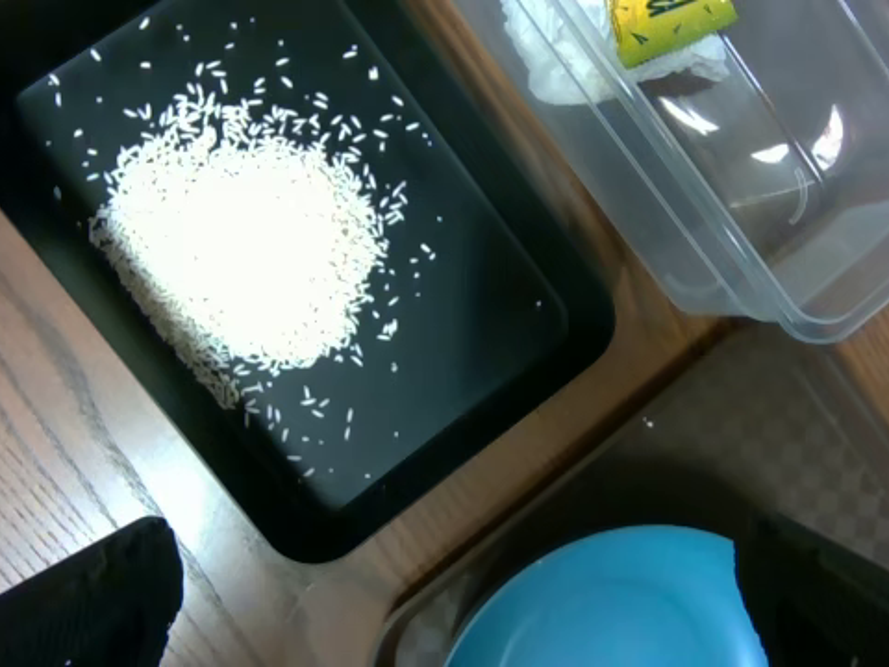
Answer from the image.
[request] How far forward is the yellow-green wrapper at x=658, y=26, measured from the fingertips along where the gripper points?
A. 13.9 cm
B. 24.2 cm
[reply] B
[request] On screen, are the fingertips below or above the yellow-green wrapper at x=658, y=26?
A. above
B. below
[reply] B
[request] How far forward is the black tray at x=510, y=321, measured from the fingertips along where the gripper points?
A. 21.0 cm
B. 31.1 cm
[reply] A
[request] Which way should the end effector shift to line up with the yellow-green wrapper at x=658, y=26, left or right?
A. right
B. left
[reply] A
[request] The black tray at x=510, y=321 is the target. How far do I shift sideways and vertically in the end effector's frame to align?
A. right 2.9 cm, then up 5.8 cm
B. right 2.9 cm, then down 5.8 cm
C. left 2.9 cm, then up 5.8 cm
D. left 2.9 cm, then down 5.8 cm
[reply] B
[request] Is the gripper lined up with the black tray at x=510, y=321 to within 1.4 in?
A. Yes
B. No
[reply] B
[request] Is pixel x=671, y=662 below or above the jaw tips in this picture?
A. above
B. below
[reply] B
